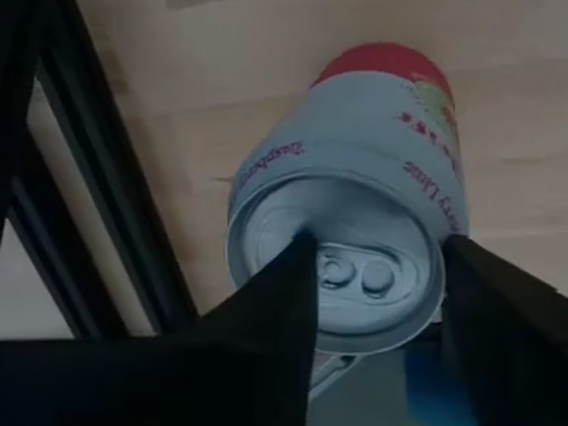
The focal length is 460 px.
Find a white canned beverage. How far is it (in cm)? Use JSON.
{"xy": [349, 176], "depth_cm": 10.0}
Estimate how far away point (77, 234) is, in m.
0.25
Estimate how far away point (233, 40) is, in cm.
20.2
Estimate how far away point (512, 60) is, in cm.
19.3
